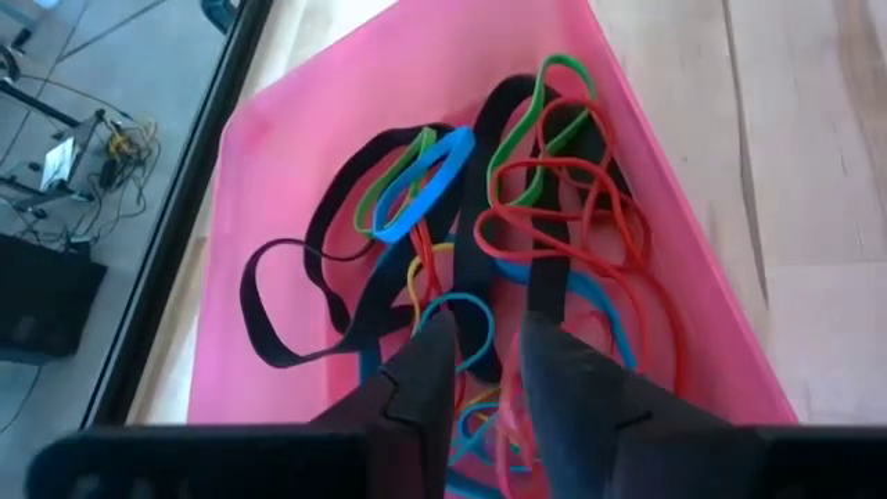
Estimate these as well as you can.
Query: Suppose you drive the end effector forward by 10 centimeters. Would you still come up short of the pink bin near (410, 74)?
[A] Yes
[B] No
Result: [A] Yes
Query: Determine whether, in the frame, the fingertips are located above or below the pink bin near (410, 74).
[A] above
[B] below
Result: [B] below
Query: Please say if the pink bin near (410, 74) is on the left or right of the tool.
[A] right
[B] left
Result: [B] left
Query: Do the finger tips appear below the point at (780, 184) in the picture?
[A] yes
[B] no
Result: [A] yes
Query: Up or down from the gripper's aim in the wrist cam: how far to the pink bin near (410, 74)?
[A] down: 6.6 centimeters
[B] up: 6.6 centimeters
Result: [B] up: 6.6 centimeters
